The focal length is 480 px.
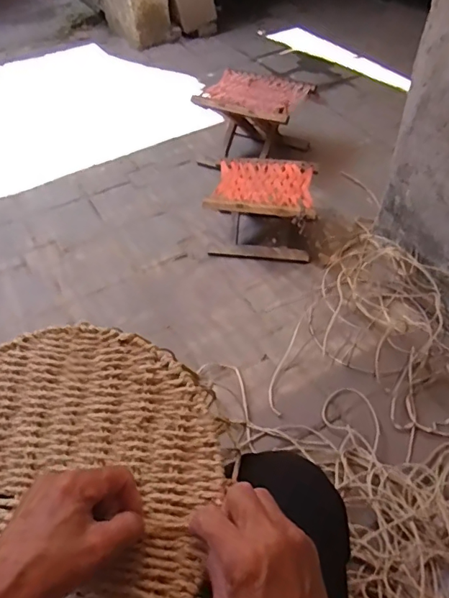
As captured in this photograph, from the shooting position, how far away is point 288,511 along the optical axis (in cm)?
44.2

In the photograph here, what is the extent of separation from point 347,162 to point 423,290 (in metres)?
0.71

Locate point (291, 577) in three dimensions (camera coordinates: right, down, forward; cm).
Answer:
(4.2, 17.7, 30.2)

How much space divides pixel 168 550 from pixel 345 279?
38.63 inches

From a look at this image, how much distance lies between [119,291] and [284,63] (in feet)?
5.64

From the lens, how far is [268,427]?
99.1 cm

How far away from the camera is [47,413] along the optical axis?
42.6 centimetres

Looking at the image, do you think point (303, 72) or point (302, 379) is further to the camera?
point (303, 72)

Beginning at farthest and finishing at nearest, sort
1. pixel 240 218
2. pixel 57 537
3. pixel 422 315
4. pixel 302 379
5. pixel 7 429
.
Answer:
pixel 240 218
pixel 422 315
pixel 302 379
pixel 7 429
pixel 57 537

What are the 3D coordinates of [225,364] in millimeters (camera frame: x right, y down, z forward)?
(3, 152, 1110)

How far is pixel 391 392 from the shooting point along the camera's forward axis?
1029 millimetres

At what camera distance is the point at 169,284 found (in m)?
1.29

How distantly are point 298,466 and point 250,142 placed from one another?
1493 millimetres

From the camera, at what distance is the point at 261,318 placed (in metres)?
1.22

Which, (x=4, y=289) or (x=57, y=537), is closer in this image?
(x=57, y=537)

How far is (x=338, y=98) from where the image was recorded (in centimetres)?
200.5

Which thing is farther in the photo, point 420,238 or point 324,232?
point 324,232

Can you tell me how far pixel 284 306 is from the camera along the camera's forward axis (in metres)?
1.23

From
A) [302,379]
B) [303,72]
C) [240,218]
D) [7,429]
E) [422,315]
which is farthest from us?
[303,72]

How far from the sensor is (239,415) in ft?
3.31

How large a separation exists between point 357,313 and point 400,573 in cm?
60.0

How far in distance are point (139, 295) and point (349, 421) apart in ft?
2.04

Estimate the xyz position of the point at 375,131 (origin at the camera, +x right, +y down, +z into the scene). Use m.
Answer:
(0.586, -0.650, 1.840)
